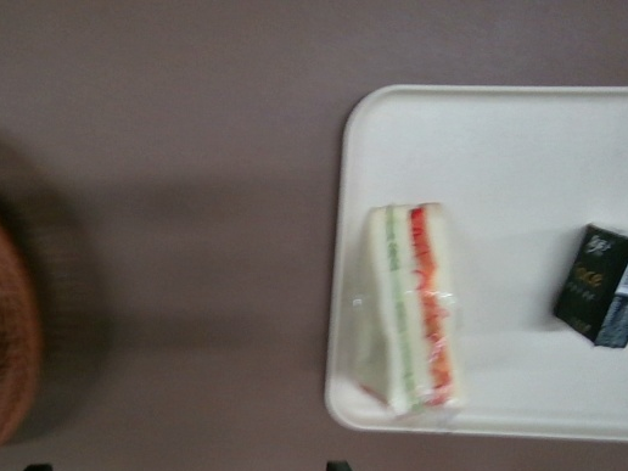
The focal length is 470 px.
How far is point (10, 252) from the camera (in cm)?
32.2
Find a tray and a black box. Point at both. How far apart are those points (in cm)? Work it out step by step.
Tray: at (525, 164), depth ~ 32.9 cm
Black box: at (598, 303), depth ~ 31.6 cm
Difference in the image plane ~ 10.6 cm
Depth difference = 32.9 - 31.6 = 1.3 cm
Total distance = sqrt(difference in the image plane**2 + depth difference**2) = sqrt(10.6**2 + 1.3**2) = 10.7 cm
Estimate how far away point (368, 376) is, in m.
0.351
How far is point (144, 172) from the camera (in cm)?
35.2
